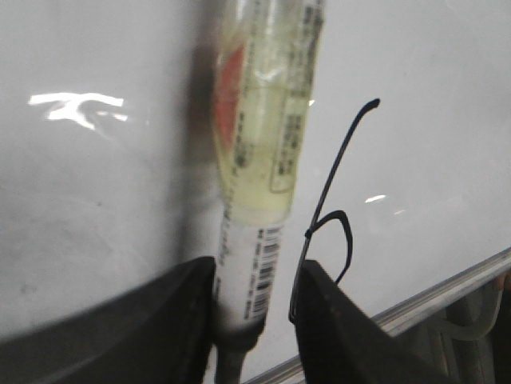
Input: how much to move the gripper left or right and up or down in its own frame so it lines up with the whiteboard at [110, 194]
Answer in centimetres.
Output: The gripper should go 4.4 centimetres to the left and 2.4 centimetres up.
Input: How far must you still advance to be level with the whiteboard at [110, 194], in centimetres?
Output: The whiteboard at [110, 194] is 1.5 centimetres ahead.
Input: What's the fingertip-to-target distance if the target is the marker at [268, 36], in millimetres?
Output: I'd put it at 71 millimetres.
